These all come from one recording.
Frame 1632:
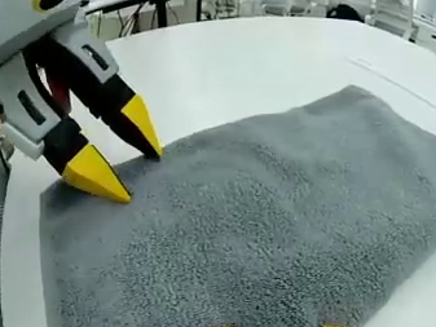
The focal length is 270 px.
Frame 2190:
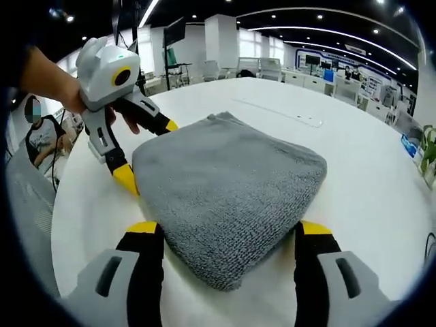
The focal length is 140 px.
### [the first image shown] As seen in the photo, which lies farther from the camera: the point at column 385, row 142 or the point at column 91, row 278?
the point at column 385, row 142

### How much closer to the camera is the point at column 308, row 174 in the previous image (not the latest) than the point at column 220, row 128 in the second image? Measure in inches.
1.0 in

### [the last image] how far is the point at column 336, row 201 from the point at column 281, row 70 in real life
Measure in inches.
117.9 in

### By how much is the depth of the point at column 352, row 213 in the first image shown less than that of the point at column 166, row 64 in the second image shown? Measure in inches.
53.0 in

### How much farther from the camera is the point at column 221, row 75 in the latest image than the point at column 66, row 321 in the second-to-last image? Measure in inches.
123.4 in

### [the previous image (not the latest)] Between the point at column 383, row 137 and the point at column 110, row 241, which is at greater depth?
the point at column 383, row 137

